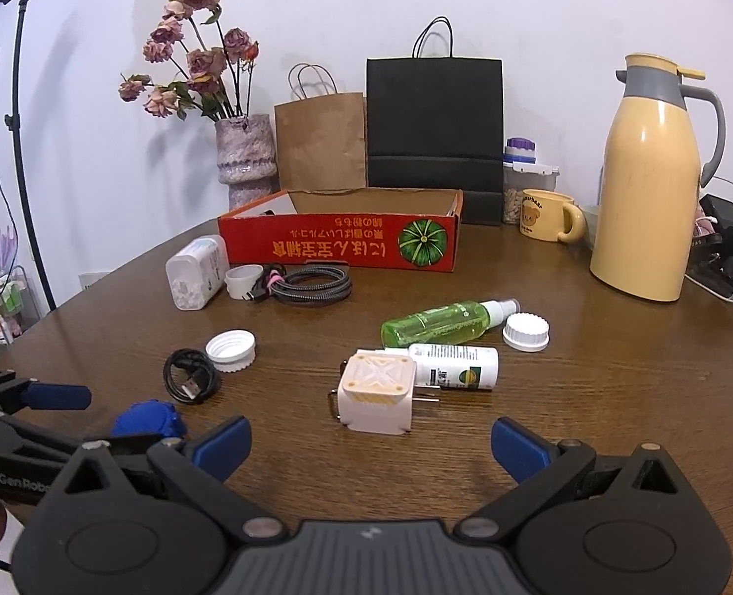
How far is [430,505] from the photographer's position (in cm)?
16.1

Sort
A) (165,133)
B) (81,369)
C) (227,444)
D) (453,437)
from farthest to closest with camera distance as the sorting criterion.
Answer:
1. (165,133)
2. (81,369)
3. (453,437)
4. (227,444)

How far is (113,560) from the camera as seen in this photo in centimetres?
3.5

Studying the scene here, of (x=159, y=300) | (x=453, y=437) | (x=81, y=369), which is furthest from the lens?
(x=159, y=300)

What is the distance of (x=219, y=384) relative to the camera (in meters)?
0.259

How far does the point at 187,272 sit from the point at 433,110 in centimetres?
50.4

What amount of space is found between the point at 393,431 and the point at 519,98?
2.412 ft

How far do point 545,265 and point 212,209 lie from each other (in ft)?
2.669

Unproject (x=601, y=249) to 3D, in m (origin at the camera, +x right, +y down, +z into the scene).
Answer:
(0.301, -0.069, 0.402)

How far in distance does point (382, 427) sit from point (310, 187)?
0.647m

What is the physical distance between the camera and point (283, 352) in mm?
295

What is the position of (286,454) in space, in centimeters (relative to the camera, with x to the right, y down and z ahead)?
(-4.7, 9.0, 19.7)

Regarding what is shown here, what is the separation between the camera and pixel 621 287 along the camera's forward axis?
1.234ft

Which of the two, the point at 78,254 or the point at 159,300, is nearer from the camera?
the point at 159,300

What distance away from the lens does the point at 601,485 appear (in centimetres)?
7.0

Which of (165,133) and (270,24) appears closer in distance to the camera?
(270,24)

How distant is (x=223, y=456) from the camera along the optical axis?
10.3 centimetres

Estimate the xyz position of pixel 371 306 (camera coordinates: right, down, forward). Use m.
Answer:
(0.005, 0.009, 0.365)

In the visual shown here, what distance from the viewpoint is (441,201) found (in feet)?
2.028

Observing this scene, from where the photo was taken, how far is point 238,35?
1.756 ft

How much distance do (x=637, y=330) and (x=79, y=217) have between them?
5.075 feet

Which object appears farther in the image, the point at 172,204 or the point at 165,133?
the point at 172,204

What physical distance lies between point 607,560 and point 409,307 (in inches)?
12.85
